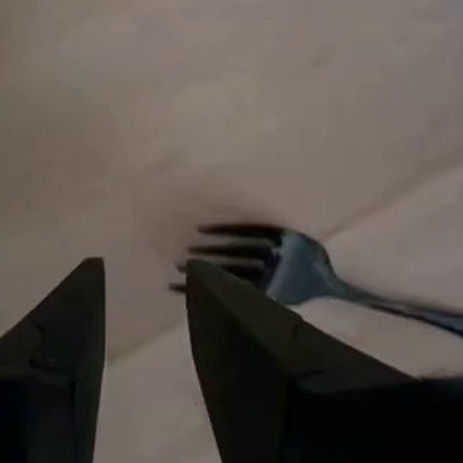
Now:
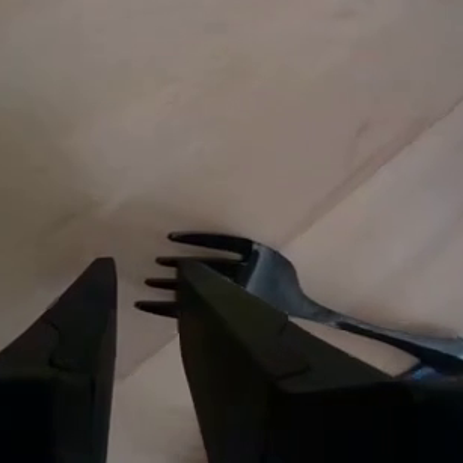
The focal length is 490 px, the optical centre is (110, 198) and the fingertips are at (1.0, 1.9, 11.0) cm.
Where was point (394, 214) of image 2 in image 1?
[452, 219]
